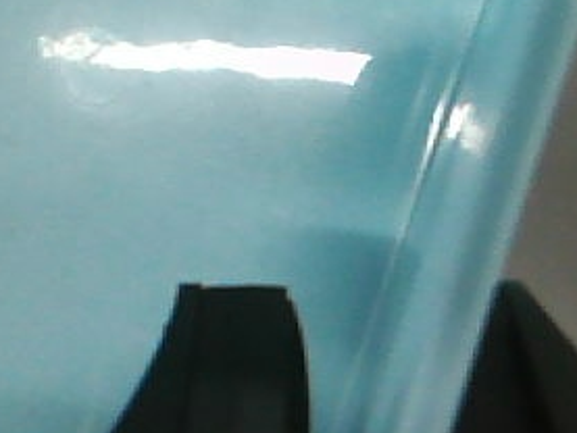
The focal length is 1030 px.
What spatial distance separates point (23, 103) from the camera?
18.0 cm

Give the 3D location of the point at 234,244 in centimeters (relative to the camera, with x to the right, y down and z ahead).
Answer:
(-0.9, 0.4, 17.2)

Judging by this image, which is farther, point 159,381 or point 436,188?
point 436,188

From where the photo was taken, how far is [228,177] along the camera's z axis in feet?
0.568

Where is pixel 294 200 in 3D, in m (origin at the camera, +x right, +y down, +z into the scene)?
(0.001, -0.003, 0.172)

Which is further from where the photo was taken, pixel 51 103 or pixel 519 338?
pixel 51 103

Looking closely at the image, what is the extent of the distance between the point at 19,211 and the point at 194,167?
30mm

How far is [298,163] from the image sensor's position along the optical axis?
172 mm

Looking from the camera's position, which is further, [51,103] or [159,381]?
[51,103]

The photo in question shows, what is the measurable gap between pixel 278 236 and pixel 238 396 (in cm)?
7.8

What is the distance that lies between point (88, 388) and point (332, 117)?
59 millimetres

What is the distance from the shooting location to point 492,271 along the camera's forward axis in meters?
0.105

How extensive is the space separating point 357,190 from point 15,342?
0.201ft

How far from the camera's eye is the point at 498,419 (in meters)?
0.091

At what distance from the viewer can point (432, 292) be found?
0.104 m

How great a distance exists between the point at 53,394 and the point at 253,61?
0.063 m

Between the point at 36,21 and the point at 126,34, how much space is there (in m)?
0.016

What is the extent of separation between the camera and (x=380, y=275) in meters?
0.168

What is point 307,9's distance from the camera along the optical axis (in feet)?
0.576

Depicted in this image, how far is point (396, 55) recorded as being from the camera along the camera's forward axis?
17.4 cm

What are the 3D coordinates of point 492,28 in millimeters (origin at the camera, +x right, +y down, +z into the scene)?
(34, -31, 166)
